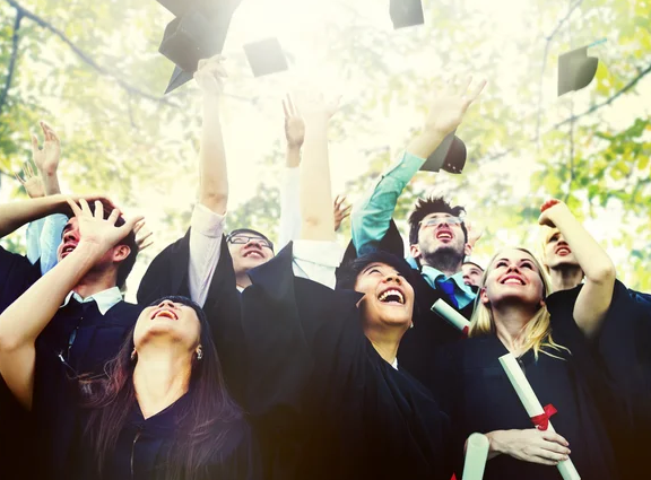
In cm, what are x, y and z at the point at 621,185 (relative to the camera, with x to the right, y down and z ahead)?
(148, -27, 337)

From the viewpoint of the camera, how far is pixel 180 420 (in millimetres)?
2462

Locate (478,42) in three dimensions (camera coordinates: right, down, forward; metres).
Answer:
(0.77, -0.99, 3.36)

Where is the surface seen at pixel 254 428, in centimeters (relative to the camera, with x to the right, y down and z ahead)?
(-27, 71, 253)

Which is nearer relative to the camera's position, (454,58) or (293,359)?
(293,359)

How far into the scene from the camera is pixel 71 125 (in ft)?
10.5

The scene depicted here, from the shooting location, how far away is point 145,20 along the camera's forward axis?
10.8 feet

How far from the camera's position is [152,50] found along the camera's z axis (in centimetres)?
329

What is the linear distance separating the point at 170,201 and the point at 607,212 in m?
2.13

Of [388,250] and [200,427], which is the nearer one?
[200,427]

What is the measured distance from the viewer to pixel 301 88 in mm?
3234

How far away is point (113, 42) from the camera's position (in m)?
3.35

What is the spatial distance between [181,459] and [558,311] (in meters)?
1.63

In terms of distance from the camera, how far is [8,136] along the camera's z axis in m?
3.30

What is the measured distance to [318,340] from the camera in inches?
103

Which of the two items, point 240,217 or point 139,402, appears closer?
point 139,402

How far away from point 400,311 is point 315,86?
3.92ft

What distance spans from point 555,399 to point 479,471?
422mm

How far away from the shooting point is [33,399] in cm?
250

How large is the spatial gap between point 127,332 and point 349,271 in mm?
935

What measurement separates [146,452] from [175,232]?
1.06 meters
